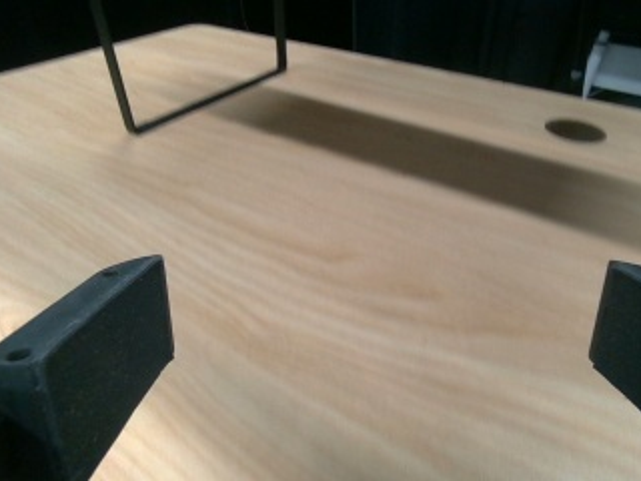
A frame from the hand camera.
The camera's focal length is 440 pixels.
As for the spot at pixel (x=225, y=431) and the spot at pixel (x=43, y=159), the farther away is the spot at pixel (x=43, y=159).
Looking through the camera, the spot at pixel (x=301, y=453) is about five inches away.
The spot at pixel (x=1, y=277) has a depth from the camera of seven inches.
Measured from the camera, the spot at pixel (x=163, y=125) is twelve inches away.
